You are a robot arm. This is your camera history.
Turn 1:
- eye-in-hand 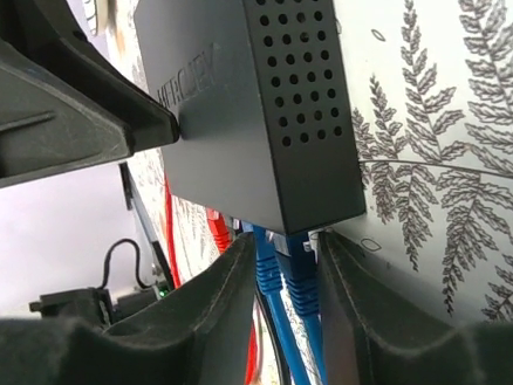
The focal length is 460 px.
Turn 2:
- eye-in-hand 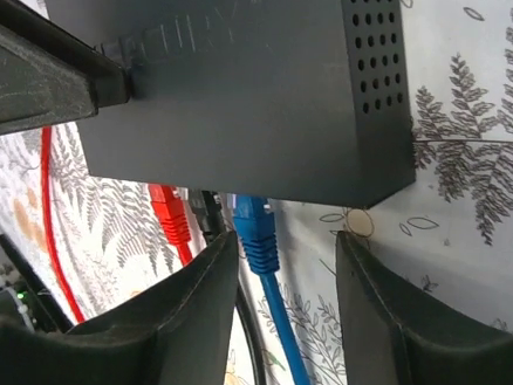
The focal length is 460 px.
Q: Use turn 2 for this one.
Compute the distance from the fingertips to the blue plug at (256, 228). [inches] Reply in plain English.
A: I estimate 0.5 inches.
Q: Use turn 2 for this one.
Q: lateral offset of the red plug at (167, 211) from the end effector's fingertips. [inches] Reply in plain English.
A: Should be 2.0 inches left.
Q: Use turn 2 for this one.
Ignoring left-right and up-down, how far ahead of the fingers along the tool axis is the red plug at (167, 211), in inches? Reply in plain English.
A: 1.4 inches.
